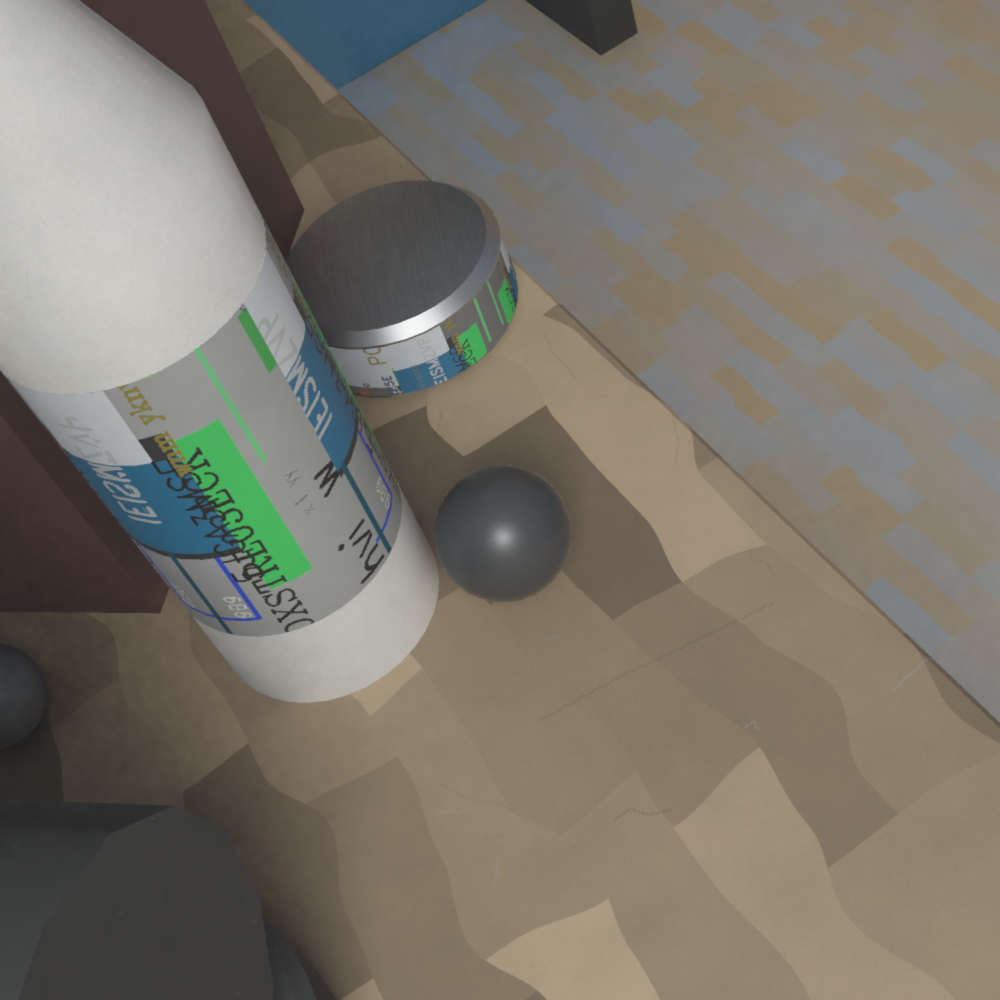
checking depth order, pixel x=94, y=245 or the can located at x=406, y=285 nearer the camera? -> Pixel x=94, y=245 sits closer.
Determine whether the ball located at x=503, y=533 is positioned at a distance of less than 20 centimetres from the camera. Yes or no? -> no
hey which is further back, pixel x=377, y=454 or pixel x=214, y=439 -> The more distant is pixel x=377, y=454.
How far off is pixel x=94, y=245 from the ball located at x=503, y=533? No need to be exact. -> I get 16 centimetres.
Measure the straight-line distance from the can located at x=406, y=285 to pixel x=377, y=454. No need to be exact. -> Straight line: 10 centimetres.
